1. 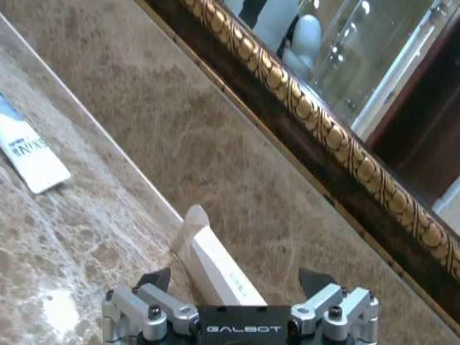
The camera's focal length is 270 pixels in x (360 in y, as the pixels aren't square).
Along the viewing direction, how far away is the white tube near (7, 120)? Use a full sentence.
The distance from the camera to the white tube near (7, 120) is 20.8 cm.

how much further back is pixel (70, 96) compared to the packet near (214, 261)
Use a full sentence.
In this image, pixel (70, 96) is behind the packet near (214, 261) by roughly 11.4 cm.

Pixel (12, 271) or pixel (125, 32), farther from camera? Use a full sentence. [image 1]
Between pixel (12, 271) and pixel (125, 32), the one lying at greater depth is pixel (125, 32).

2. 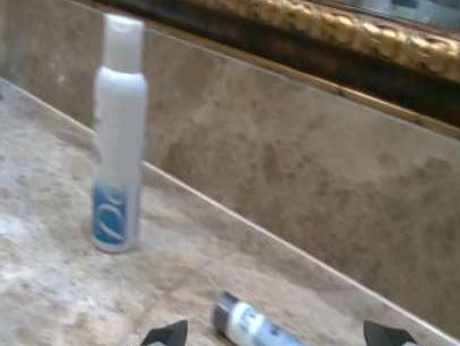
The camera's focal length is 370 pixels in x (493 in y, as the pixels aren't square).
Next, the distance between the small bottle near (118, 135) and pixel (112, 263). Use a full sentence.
The distance separating the small bottle near (118, 135) and pixel (112, 263) is roughly 7.7 cm.

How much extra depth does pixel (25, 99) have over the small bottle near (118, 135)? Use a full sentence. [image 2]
Seen from the camera, pixel (25, 99) lies further off than the small bottle near (118, 135) by about 29.8 cm.

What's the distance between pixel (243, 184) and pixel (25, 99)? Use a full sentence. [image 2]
Going straight from pixel (243, 184) to pixel (25, 99) covers 38.0 cm.

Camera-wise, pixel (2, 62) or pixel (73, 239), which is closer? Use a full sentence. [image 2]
Checking pixel (2, 62) against pixel (73, 239), the one with less depth is pixel (73, 239).

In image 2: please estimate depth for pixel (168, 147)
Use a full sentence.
Pixel (168, 147) lies at roughly 46.3 cm from the camera.

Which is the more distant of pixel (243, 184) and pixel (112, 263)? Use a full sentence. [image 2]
Of pixel (243, 184) and pixel (112, 263), the camera is farther from pixel (243, 184).

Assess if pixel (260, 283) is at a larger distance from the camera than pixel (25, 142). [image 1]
Yes

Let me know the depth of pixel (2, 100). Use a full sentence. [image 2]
Pixel (2, 100) sits 57.3 cm from the camera.

